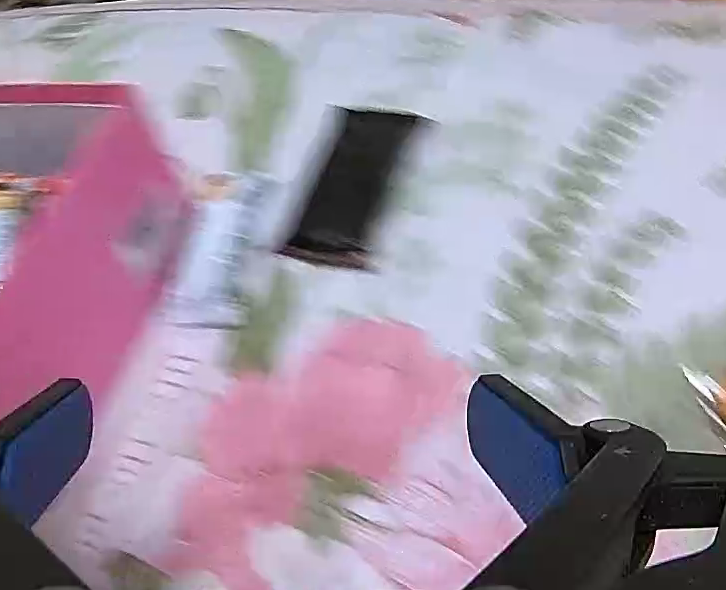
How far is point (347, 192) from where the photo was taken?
41.9 centimetres

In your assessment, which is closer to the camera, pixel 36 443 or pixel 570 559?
pixel 570 559

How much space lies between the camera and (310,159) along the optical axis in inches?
17.85

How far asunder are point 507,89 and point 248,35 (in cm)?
22.2

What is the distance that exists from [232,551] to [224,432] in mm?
64

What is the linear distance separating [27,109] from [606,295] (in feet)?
1.154

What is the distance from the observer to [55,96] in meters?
0.405

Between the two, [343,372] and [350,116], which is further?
[350,116]

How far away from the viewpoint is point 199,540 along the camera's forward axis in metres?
0.319

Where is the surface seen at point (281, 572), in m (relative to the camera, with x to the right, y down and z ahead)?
(-0.032, 0.119, 0.303)

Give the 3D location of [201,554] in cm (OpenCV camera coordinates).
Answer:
(-6.9, 11.7, 31.4)

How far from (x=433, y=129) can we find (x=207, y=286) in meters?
0.170

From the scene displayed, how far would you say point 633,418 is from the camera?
12.56 inches

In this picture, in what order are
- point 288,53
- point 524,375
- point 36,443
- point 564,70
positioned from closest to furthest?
point 36,443
point 524,375
point 564,70
point 288,53

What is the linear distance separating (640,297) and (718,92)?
0.169 m

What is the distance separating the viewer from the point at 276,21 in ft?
1.864

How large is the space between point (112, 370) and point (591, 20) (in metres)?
0.398

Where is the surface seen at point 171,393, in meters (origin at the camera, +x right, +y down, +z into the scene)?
(-0.098, 0.052, 0.376)

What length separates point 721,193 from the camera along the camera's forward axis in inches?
14.86

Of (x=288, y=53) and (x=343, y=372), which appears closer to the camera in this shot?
(x=343, y=372)

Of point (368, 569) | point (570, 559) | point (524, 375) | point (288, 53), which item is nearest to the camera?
point (570, 559)

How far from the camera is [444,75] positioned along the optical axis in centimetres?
48.2

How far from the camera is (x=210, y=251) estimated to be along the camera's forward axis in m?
0.401
